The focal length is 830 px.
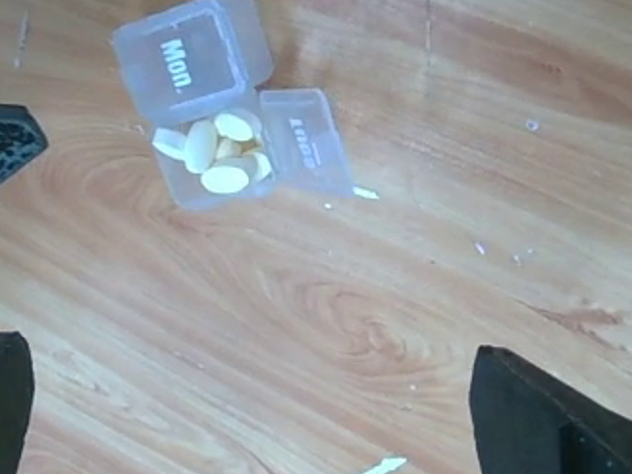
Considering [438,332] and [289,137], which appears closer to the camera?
[289,137]

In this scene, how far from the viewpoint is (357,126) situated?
0.248m

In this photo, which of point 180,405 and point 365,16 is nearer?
point 365,16

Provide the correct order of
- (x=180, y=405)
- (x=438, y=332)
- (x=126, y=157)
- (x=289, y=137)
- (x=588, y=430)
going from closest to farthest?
1. (x=588, y=430)
2. (x=289, y=137)
3. (x=438, y=332)
4. (x=126, y=157)
5. (x=180, y=405)

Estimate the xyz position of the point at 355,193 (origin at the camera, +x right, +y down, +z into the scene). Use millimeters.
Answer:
(12, -13, 256)

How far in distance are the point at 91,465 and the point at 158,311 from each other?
0.097 m

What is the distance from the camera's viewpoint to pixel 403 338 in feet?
0.884

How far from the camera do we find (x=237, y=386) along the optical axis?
30.6cm

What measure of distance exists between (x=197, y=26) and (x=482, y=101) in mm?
82

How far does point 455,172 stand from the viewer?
0.793 ft

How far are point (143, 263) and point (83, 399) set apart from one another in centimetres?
8.0

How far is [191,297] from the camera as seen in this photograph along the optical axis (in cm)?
29.8

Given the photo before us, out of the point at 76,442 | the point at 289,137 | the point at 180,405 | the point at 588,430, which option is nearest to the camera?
the point at 588,430

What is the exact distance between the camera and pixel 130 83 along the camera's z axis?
0.802 ft

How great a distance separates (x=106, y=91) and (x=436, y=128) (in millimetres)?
114

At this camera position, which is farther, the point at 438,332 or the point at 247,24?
the point at 438,332

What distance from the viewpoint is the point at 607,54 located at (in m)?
0.214

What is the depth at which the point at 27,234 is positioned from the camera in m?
0.319

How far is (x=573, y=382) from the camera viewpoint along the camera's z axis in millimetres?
252

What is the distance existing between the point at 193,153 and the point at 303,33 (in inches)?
1.87

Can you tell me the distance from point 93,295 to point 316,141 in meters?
0.146

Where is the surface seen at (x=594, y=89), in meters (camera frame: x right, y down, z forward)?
(0.072, -0.038, 0.218)

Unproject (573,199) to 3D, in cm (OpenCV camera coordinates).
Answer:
(7.1, -1.0, 23.1)
